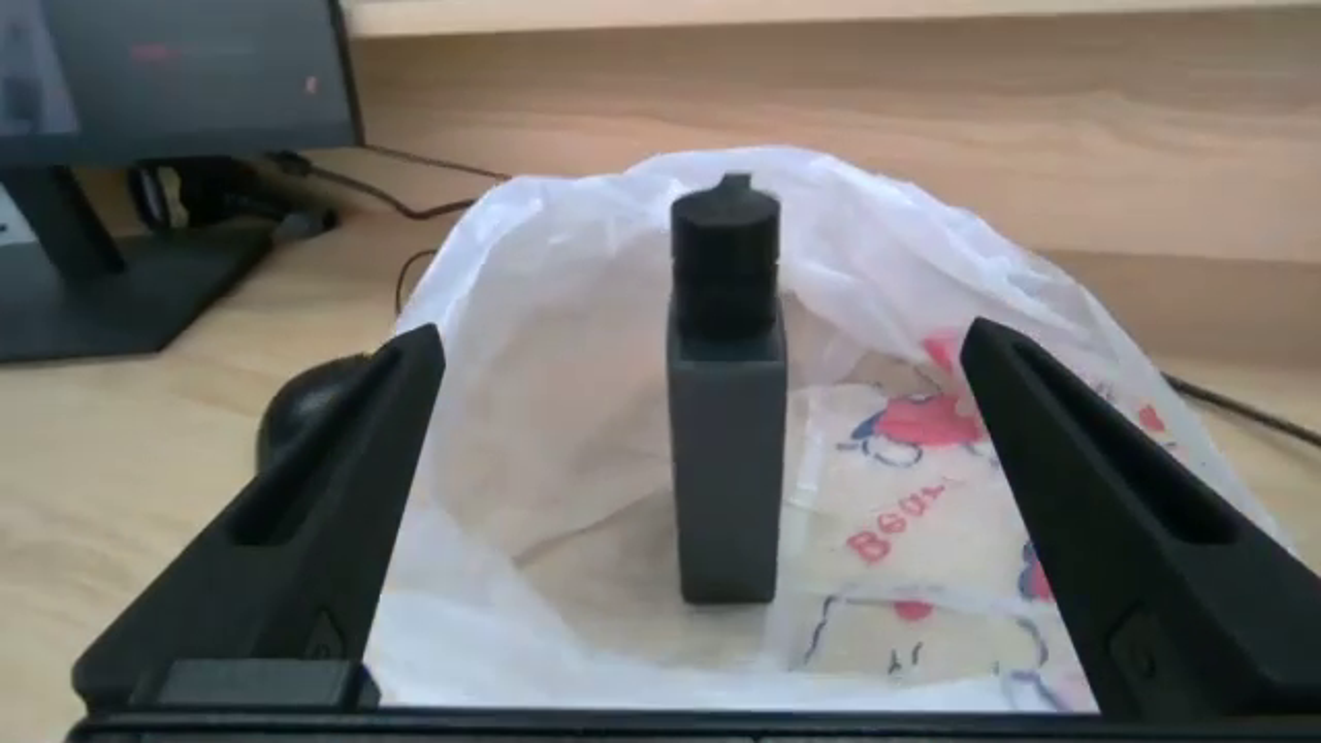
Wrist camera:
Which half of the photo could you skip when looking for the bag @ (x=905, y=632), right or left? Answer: left
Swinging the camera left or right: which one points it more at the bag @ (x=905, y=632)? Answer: right
